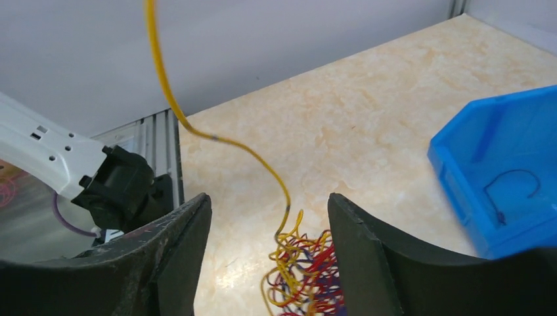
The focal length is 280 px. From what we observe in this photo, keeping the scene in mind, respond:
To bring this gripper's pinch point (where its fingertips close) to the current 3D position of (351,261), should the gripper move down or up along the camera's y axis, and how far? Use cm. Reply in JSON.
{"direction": "down", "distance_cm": 1.8}

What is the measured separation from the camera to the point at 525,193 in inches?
13.99

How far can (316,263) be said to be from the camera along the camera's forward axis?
360 mm

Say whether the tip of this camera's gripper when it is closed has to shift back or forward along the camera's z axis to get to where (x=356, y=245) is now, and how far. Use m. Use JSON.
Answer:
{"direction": "back", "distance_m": 0.047}

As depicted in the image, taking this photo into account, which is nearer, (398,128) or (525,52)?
(398,128)

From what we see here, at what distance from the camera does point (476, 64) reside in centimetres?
53.4

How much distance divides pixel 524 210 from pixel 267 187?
0.339 metres

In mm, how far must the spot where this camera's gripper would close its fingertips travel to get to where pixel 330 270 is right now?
242

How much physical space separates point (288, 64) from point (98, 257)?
65.4 centimetres

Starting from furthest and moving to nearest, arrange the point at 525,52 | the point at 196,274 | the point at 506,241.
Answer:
the point at 525,52 → the point at 506,241 → the point at 196,274

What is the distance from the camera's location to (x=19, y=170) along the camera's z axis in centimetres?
61.6

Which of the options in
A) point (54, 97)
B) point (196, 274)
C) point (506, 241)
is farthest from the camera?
point (54, 97)

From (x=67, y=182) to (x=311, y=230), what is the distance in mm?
300

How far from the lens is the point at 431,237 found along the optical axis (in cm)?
35.1

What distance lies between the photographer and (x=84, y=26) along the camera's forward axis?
50.4 centimetres

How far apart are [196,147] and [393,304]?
52.7 cm

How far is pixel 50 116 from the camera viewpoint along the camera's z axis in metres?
0.597

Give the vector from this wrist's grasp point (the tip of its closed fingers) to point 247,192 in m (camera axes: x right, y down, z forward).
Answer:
(-0.046, 0.032, 0.311)

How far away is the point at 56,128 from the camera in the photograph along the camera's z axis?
32.0 centimetres

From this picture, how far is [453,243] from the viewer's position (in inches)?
13.40

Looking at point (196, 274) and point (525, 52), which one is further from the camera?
point (525, 52)

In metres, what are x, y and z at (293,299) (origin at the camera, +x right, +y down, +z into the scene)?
(0.017, 0.167, 0.339)

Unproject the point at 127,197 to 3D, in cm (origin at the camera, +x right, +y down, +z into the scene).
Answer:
(-18.8, 4.7, 35.1)

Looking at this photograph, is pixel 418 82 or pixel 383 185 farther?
pixel 418 82

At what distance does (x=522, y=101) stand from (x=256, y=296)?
0.388m

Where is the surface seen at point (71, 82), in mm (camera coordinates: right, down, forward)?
(-416, -155, 562)

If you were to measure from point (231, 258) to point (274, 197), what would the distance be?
0.362 feet
